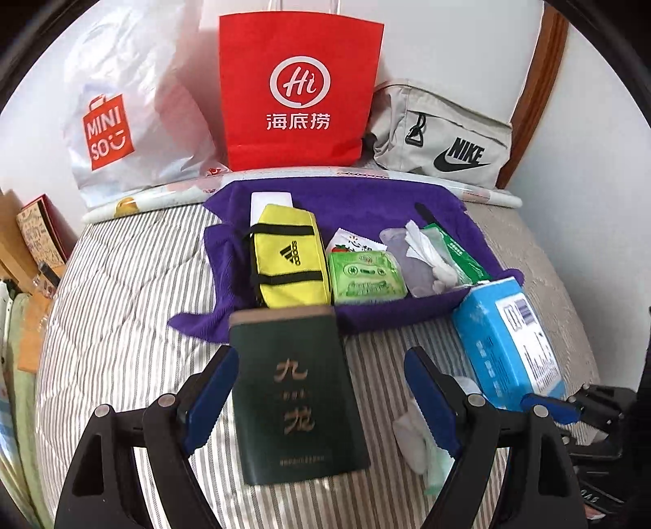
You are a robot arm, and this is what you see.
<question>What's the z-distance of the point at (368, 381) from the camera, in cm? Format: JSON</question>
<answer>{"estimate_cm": 21.3}</answer>
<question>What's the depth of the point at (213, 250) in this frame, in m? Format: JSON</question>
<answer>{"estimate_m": 0.233}</answer>
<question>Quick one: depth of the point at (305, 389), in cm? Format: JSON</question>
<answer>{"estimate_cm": 14.4}</answer>
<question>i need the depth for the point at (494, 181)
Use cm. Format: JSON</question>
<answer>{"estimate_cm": 41.8}</answer>
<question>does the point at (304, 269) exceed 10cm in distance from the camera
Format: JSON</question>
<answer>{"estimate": true}</answer>
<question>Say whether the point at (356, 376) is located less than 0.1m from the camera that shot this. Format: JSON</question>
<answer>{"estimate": false}</answer>
